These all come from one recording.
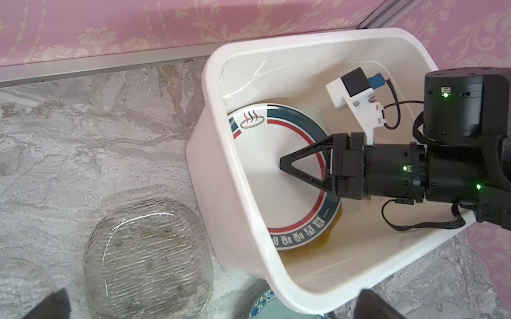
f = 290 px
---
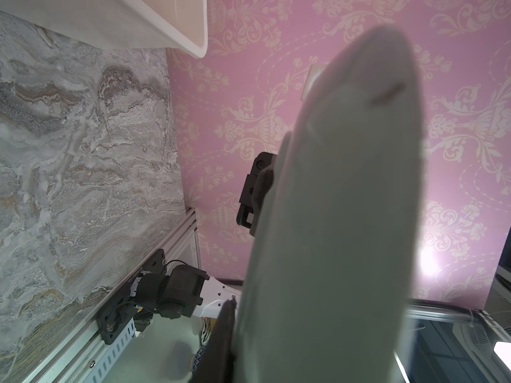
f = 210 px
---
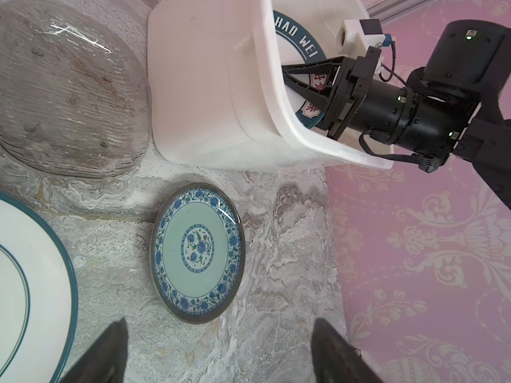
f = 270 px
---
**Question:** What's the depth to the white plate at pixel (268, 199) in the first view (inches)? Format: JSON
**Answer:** {"result_in": 16.6}

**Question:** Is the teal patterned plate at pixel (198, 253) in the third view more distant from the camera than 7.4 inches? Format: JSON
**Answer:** {"result": true}

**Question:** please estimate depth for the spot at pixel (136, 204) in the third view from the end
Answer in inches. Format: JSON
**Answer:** {"result_in": 14.3}

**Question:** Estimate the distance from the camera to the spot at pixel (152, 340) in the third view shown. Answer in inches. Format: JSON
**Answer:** {"result_in": 11.0}

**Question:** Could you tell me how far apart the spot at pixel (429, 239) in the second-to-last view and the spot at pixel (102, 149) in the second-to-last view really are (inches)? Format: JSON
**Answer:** {"result_in": 34.4}

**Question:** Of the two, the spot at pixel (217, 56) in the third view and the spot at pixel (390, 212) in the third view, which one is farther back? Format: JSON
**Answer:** {"result": "spot at pixel (390, 212) in the third view"}

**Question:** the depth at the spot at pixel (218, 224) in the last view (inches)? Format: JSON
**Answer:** {"result_in": 14.5}

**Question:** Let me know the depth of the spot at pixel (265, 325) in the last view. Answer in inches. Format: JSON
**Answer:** {"result_in": 17.1}

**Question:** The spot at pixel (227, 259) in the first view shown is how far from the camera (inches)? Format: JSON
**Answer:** {"result_in": 14.2}

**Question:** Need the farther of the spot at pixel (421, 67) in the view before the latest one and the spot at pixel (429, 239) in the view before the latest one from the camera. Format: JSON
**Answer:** {"result": "spot at pixel (429, 239) in the view before the latest one"}

